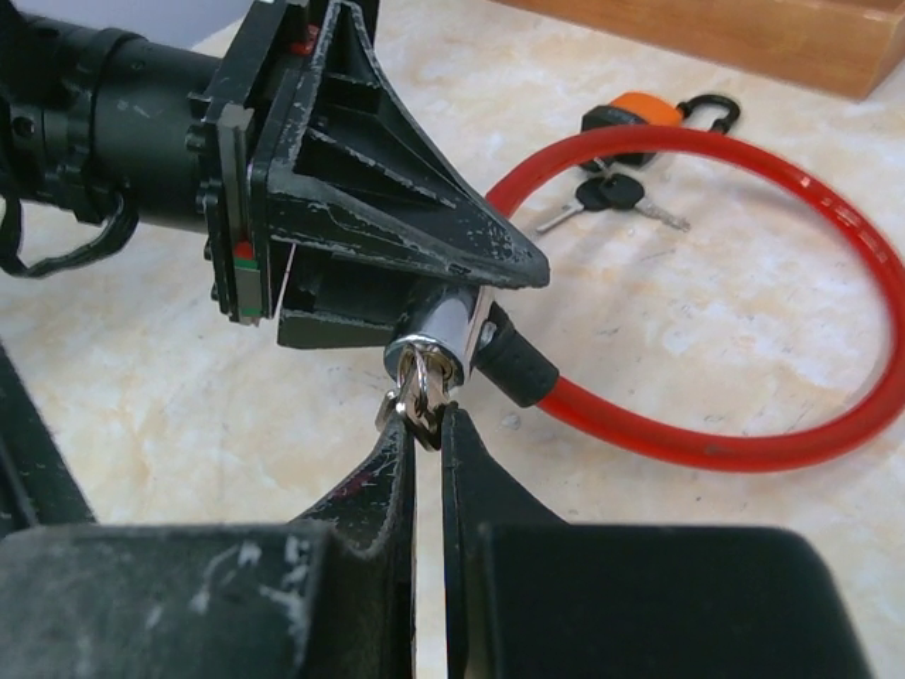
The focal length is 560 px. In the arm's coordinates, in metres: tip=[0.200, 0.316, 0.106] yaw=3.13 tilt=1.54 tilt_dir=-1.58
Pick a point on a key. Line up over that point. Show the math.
Key: pixel (588, 198)
Going straight down, the gripper lands at: (438, 419)
Offset right in the picture ≈ 0.069 m
Offset up in the picture ≈ 0.181 m
Picture right, in the arm's axes = (cos(yaw), sin(yaw)) = (cos(3.13), sin(3.13)) = (-1.000, 0.012)
Picture up, in the arm's axes = (-sin(yaw), cos(yaw)) = (-0.012, -1.000)
Move = offset right × picture right + offset up × picture up = 0.069 × (-1.000, 0.012) + 0.181 × (-0.012, -1.000) = (-0.071, -0.180) m
Goal = tip + move = (0.200, 0.316) + (-0.071, -0.180) = (0.129, 0.136) m
Distance to move = √((-0.071)² + (-0.180)²) = 0.193 m
Lined up already (within 0.02 m)? 0.193 ≥ 0.02, so no
